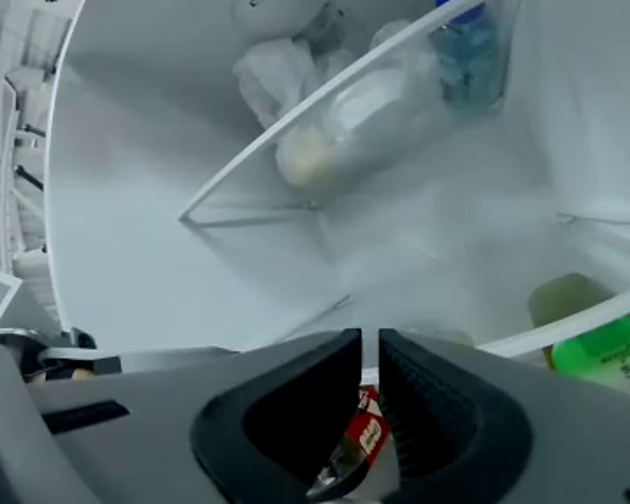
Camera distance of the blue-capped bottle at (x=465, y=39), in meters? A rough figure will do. 0.16
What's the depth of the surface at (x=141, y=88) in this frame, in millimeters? 313
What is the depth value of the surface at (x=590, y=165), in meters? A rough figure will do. 0.15
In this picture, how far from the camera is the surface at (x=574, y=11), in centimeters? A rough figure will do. 7
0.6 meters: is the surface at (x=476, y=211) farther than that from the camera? no
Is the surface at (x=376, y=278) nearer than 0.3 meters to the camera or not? no
